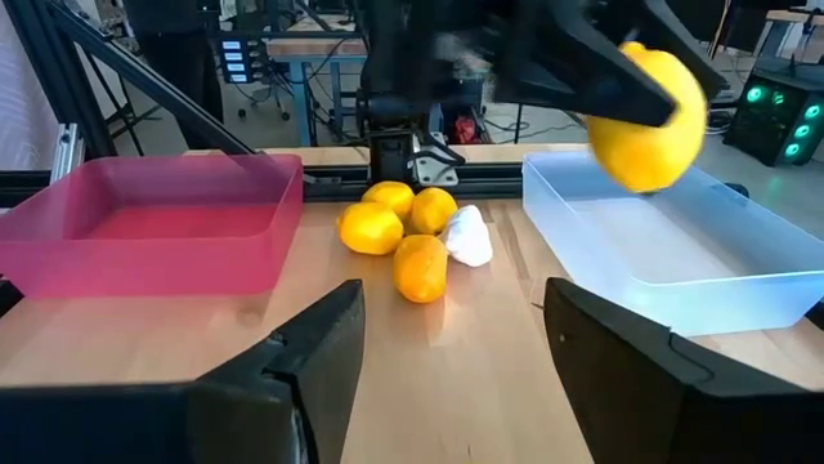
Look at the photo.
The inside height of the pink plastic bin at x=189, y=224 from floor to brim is 65 mm.
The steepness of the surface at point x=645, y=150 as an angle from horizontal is 88°.
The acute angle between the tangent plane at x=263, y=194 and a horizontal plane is 85°.
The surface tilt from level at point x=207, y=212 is 3°.
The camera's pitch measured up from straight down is 57°.
